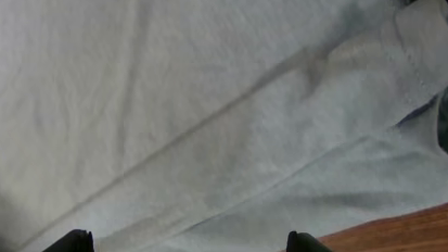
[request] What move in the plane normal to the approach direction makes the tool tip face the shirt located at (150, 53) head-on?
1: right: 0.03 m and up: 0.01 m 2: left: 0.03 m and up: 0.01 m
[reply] 2
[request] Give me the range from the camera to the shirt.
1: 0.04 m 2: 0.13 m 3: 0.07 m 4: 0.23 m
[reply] 4
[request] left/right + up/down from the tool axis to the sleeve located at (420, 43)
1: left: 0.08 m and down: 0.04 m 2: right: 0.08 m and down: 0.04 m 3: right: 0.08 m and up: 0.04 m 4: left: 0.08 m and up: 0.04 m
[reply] 3
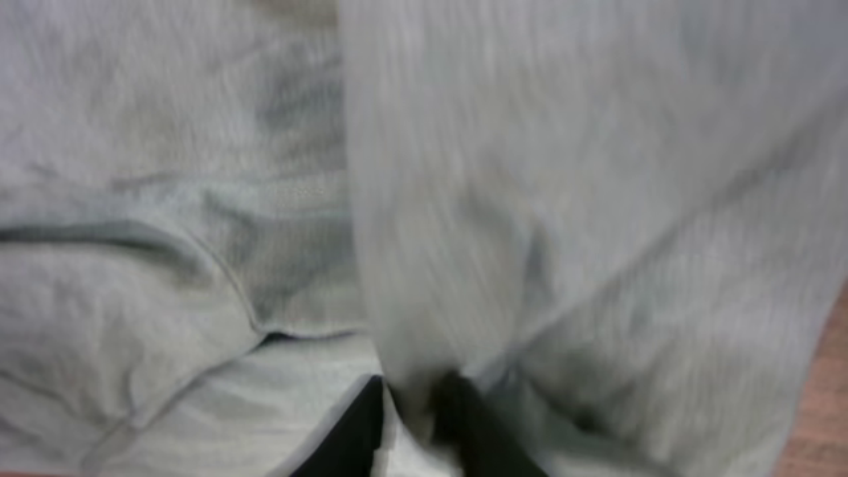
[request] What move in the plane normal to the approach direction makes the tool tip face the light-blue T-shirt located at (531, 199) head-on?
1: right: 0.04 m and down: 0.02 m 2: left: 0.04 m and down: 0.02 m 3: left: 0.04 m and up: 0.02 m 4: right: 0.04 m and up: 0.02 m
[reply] 4
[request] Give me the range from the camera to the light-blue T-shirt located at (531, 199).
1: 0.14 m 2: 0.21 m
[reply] 1
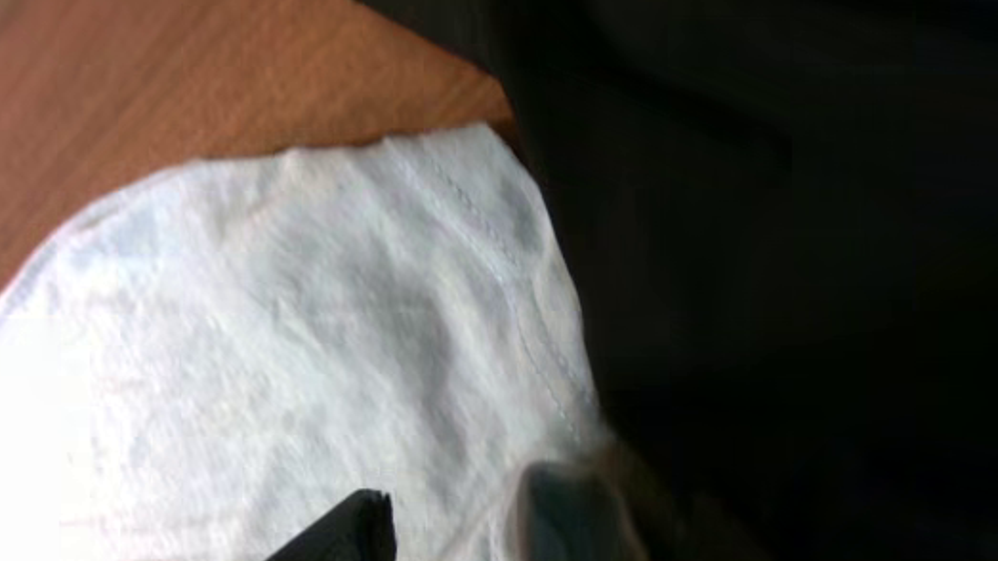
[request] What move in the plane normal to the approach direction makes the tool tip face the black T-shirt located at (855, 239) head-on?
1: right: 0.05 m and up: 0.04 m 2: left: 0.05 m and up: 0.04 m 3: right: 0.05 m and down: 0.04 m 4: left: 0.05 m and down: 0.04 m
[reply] 1
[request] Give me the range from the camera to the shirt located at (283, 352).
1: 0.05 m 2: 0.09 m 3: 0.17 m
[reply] 3
